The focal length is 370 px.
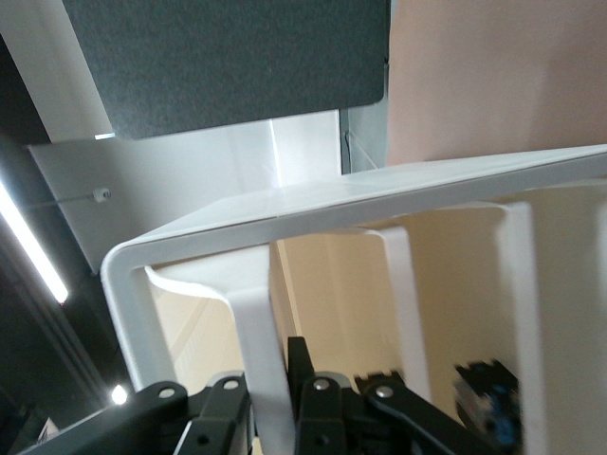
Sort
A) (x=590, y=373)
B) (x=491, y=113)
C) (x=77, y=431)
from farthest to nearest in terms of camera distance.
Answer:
(x=491, y=113) → (x=590, y=373) → (x=77, y=431)

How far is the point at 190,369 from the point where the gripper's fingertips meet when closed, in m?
0.07

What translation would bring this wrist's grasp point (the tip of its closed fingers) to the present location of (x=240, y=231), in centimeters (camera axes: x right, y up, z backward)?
(-2.0, 6.2, -0.4)

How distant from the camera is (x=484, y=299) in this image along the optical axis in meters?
0.23

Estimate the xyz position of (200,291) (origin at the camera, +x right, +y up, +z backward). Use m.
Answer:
(-0.037, -0.021, -0.129)

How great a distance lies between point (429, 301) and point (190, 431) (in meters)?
0.16

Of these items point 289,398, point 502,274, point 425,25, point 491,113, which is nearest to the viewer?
point 289,398

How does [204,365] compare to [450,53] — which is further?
[450,53]

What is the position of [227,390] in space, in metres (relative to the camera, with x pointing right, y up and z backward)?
(-0.025, -0.050, -0.116)

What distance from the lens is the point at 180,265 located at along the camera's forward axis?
163mm

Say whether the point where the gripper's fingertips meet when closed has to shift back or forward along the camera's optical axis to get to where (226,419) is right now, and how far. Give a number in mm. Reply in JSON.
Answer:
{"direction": "back", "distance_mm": 71}

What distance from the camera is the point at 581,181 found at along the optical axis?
204 millimetres

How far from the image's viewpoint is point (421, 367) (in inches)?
7.57

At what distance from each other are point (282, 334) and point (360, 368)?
0.17 meters

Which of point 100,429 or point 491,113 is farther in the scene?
point 491,113

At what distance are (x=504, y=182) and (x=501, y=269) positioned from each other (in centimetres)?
5.9

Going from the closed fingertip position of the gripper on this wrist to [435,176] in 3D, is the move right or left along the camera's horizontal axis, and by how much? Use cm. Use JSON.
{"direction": "right", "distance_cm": 8.2}

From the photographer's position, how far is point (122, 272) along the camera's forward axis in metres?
0.17

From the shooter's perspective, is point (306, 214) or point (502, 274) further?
point (502, 274)

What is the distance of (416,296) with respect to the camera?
0.19 meters

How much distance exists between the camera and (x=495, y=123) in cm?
34.2

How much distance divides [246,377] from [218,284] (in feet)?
0.10

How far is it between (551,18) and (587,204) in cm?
14.3

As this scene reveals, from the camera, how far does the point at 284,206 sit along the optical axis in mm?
211

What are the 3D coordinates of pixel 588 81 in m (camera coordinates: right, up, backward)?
(0.185, 0.098, -0.239)

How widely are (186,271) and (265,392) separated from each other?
61 millimetres

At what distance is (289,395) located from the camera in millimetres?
118
